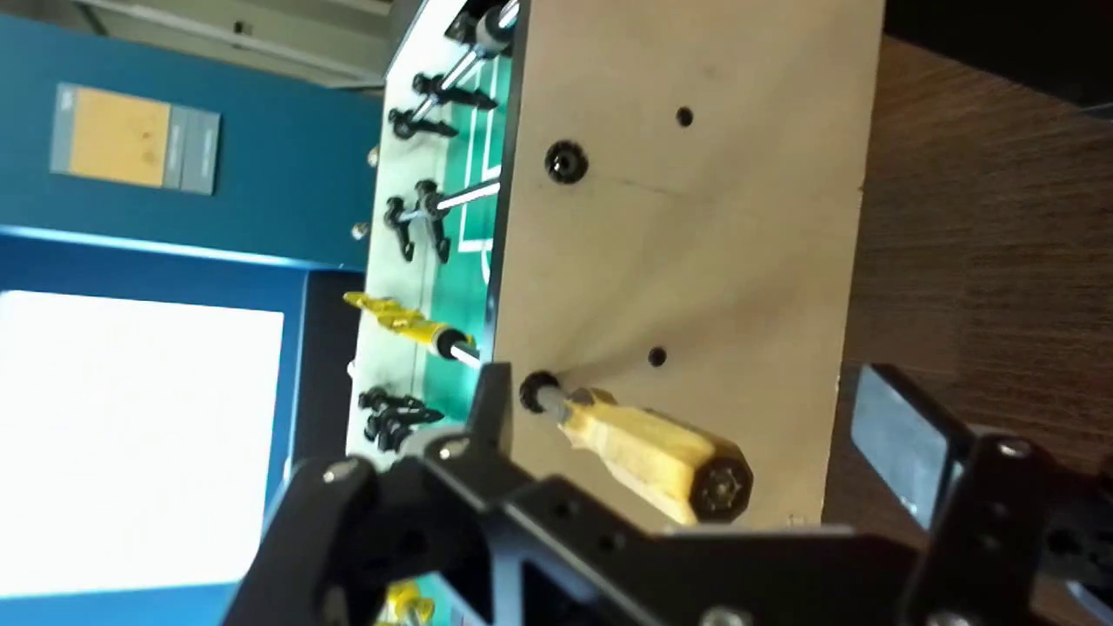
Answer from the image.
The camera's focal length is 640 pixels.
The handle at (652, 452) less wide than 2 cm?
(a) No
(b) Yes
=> a
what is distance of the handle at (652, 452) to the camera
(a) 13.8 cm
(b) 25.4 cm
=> b
